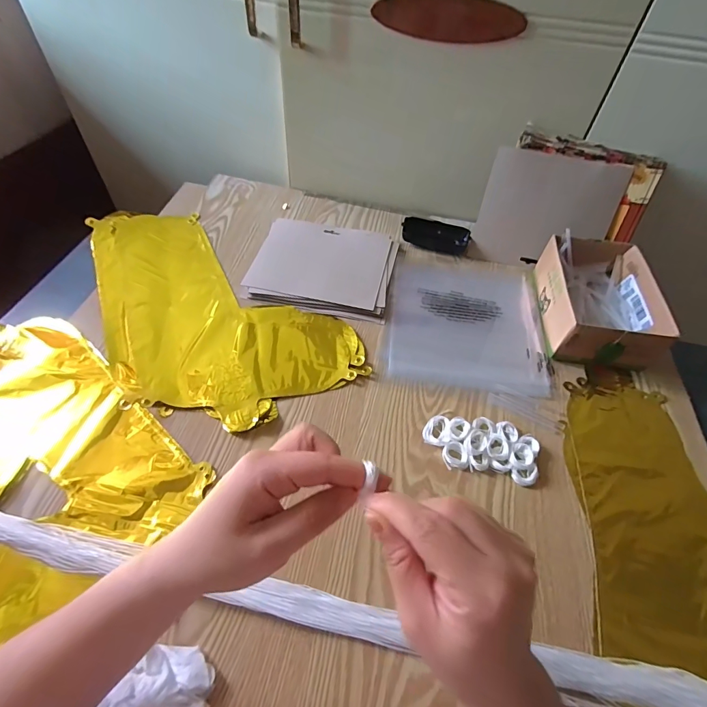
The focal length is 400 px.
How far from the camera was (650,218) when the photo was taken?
734 millimetres

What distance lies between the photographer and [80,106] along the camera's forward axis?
83.0 cm

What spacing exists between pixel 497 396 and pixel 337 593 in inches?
11.21

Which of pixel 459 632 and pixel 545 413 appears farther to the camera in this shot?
pixel 545 413

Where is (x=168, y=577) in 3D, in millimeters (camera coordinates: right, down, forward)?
(-93, 113, 201)

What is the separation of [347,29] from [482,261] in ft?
1.27

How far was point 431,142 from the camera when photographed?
654mm

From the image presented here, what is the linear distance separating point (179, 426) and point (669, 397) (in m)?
0.60

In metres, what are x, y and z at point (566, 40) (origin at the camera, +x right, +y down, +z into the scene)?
(0.282, -0.415, 0.528)

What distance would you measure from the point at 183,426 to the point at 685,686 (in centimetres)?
50.7

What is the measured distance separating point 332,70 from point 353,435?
1.745 feet

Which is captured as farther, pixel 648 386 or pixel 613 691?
pixel 648 386

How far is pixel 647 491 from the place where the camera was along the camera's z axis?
1.362 ft

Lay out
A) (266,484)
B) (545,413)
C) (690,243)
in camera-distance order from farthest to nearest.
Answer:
(690,243) → (545,413) → (266,484)

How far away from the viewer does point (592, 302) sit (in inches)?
22.51

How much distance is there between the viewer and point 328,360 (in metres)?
0.51

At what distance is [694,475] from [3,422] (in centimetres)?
75.3

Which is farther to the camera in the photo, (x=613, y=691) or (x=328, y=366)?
(x=328, y=366)

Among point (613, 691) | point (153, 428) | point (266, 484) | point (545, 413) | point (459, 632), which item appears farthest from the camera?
point (545, 413)

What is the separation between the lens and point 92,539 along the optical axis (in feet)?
1.19

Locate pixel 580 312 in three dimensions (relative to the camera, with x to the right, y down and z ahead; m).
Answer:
(0.314, -0.056, 0.551)

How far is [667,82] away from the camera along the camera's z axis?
0.55m

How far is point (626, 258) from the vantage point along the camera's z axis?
0.59 meters
